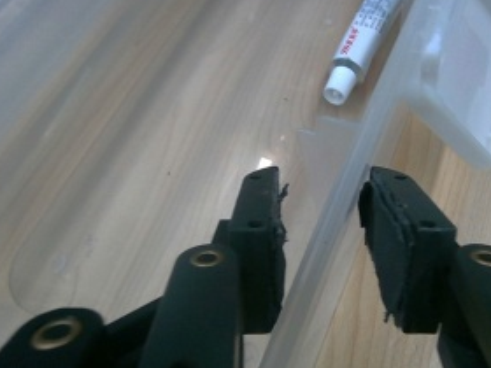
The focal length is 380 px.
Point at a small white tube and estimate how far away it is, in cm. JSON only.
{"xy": [362, 42], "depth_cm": 20.9}
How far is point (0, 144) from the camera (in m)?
0.250
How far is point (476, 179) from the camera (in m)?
0.191
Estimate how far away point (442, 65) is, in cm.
11.1
